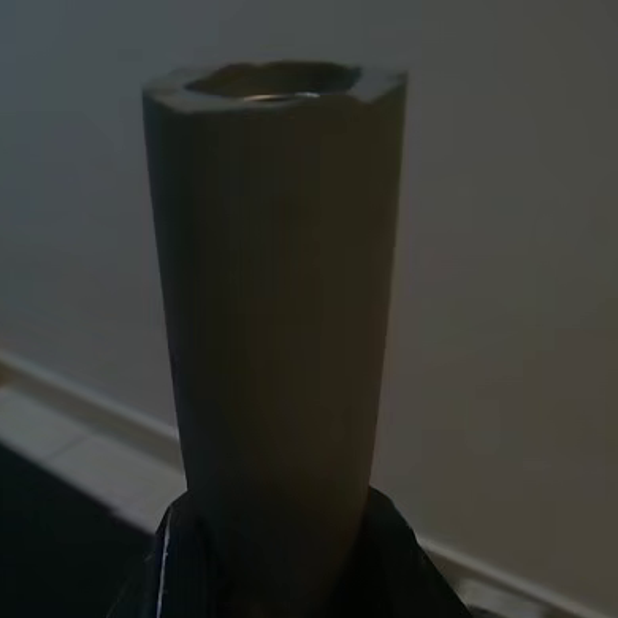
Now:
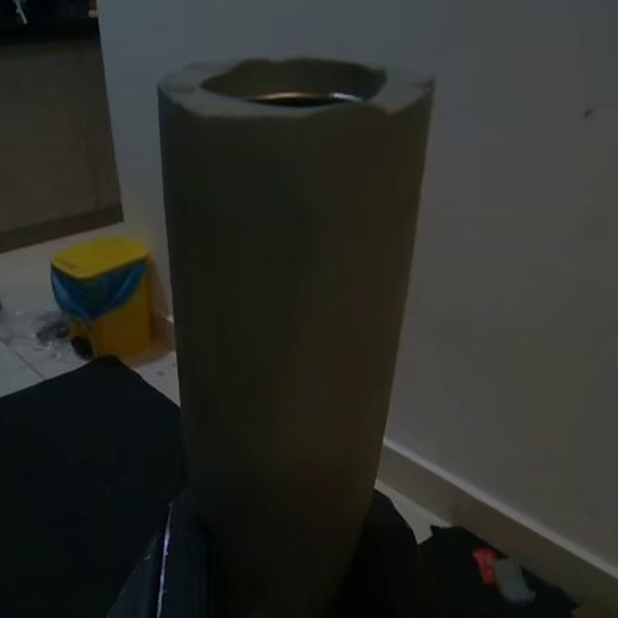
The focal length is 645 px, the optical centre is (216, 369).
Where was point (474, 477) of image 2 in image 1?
hidden
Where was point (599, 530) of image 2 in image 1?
[417, 510]
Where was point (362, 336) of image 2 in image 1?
on the gripper
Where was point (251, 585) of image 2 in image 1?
on the gripper
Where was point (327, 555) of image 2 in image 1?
on the gripper
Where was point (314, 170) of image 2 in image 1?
on the gripper
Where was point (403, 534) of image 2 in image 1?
on the gripper
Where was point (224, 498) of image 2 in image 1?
on the gripper
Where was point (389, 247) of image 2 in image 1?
on the gripper
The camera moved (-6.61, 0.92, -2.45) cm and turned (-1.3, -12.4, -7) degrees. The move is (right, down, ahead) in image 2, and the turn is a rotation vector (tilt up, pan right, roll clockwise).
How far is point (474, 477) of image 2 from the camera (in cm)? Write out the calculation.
Same point in image 1: hidden, so can't triangulate
Estimated depth ≈ 97.7 cm
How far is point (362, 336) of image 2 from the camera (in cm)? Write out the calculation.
Same point in image 1: it moves with the camera, so can't triangulate
Estimated depth ≈ 6.5 cm
